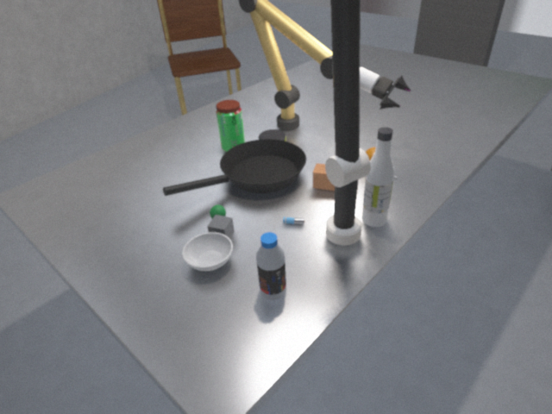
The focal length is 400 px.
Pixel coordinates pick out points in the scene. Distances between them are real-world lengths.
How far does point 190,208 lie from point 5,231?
1.563m

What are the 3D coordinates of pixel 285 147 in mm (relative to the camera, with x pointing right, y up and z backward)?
(27, 175, -1177)

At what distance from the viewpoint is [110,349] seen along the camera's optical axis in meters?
1.466

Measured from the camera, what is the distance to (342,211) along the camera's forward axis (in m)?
0.838

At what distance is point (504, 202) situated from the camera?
6.641 ft

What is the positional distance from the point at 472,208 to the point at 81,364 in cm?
186.2

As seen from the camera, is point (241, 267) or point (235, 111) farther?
point (235, 111)

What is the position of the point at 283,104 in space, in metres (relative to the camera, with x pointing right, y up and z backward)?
(0.024, 0.328, -1.277)

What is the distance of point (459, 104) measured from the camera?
55.80 inches

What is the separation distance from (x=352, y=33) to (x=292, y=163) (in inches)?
21.18

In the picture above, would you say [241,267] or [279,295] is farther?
[241,267]

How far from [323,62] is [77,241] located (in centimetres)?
78.3

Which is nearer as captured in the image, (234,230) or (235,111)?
(234,230)

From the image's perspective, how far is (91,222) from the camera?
3.244 feet

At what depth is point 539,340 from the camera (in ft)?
4.600

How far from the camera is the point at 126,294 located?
0.799 metres

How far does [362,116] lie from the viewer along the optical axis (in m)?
1.380
